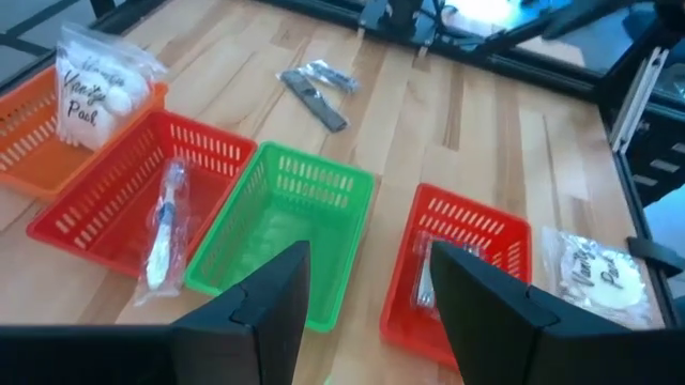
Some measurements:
How much further along its pointing direction must the tool tip go to reach the level of the green basket seen at (301,197), in centimetres? A rough figure will do.

24 cm

Measured only along the gripper's pointing direction, how far away from the fingertips is the small orange basket seen at (41,162), in centimetres? A rough figure will do.

23 cm

Looking at the image, how far left or right of the fingertips is the green basket seen at (301,197), in centimetres? A rough figure will do.

left 6 cm

Which way to the small orange basket seen at (41,162) from the tool tip, left or right?

left

